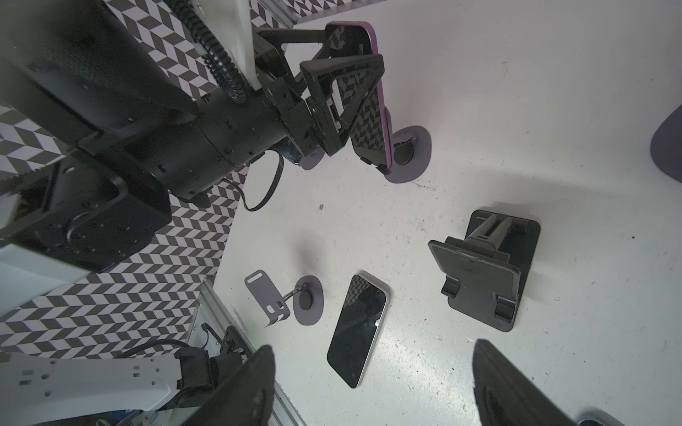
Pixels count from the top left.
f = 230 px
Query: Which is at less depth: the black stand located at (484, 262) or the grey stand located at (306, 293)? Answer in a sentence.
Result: I'd say the black stand.
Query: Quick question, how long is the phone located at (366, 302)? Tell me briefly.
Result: 14.5 cm.
